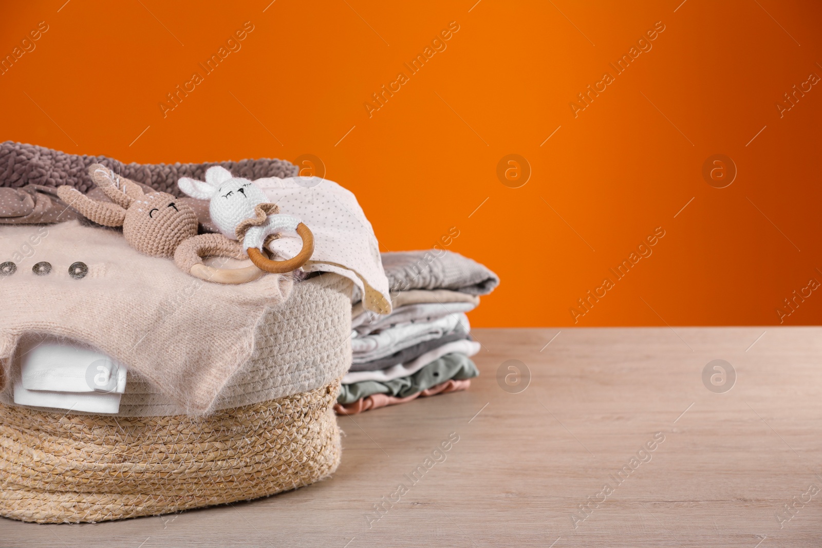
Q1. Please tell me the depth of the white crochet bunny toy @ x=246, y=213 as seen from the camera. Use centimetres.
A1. Roughly 68.2 cm.

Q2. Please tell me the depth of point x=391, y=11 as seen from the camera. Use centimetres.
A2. Roughly 121.9 cm.

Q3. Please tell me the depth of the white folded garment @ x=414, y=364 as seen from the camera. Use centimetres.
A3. Roughly 92.2 cm.

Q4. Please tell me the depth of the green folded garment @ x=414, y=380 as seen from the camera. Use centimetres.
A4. Roughly 92.1 cm.

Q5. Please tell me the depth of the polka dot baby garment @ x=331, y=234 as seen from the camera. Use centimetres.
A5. Roughly 70.8 cm.

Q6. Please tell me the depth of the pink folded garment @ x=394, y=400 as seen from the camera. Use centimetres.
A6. Roughly 90.8 cm.

